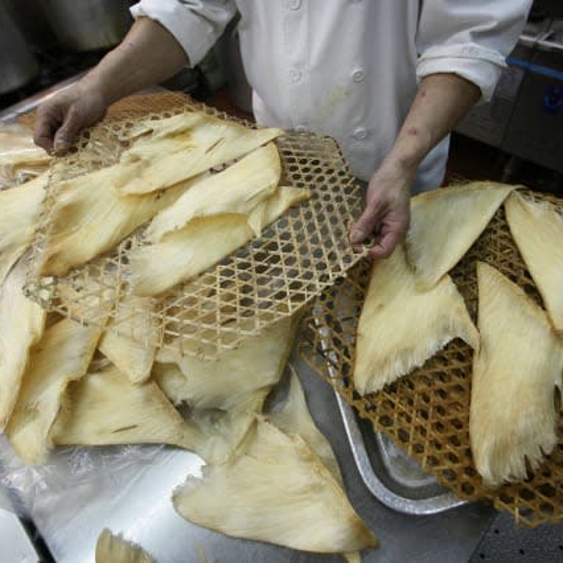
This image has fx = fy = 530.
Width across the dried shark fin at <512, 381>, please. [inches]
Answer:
About 3.4 inches
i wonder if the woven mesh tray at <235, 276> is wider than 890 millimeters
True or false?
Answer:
False
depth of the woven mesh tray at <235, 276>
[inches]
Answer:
About 22.8 inches
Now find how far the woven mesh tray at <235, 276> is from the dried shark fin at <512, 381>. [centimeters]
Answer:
About 30.3 centimeters
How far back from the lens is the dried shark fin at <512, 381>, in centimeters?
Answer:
About 52.7 centimeters
